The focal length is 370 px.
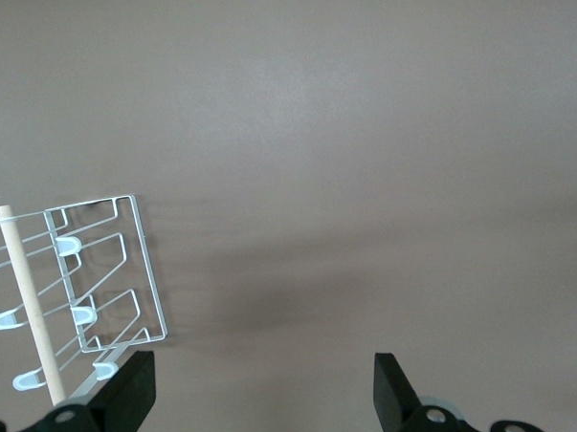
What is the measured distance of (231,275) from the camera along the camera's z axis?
0.562 meters

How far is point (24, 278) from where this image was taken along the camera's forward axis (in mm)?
378

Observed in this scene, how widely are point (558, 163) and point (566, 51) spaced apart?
156mm

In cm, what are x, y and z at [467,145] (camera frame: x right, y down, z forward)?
(25.9, -10.2, 53.4)

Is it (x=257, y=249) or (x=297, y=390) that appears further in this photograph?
(x=297, y=390)

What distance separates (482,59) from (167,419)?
72.9 cm

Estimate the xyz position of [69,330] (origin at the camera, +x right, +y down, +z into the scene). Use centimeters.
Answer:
(-34.1, 17.8, 57.3)

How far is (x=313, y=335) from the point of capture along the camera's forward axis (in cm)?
57.8

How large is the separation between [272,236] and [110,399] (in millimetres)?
440

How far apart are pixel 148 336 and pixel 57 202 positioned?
0.244 m

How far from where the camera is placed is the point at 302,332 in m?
0.577

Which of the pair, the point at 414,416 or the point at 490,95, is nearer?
the point at 414,416

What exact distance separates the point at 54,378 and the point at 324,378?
1.234 ft

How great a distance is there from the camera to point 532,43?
512 millimetres

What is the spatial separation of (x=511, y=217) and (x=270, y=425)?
50.3 cm

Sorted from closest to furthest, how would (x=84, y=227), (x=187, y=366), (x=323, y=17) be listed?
1. (x=323, y=17)
2. (x=84, y=227)
3. (x=187, y=366)

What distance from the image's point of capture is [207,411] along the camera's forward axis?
0.598 meters

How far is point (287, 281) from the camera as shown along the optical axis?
564mm

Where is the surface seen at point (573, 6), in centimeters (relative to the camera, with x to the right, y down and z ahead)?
(39.0, -28.7, 50.5)

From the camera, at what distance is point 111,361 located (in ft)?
1.405

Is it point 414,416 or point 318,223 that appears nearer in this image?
point 414,416

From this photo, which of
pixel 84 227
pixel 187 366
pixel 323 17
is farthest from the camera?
pixel 187 366

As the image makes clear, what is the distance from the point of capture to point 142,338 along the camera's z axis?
574mm
